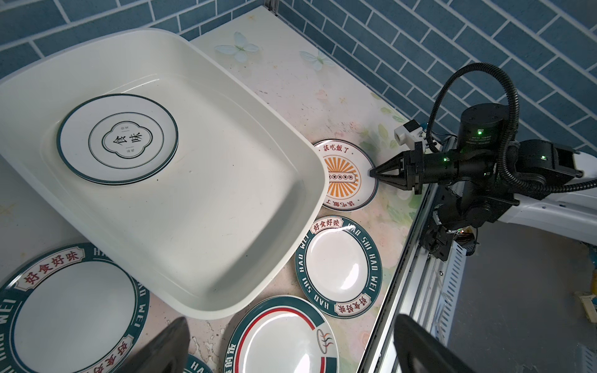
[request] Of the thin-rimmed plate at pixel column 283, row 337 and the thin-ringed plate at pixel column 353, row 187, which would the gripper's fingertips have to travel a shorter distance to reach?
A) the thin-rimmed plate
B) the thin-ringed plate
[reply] A)
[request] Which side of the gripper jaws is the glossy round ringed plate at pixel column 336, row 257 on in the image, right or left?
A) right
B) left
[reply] A)
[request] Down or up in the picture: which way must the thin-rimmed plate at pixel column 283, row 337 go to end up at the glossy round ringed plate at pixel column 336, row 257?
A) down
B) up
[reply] B)
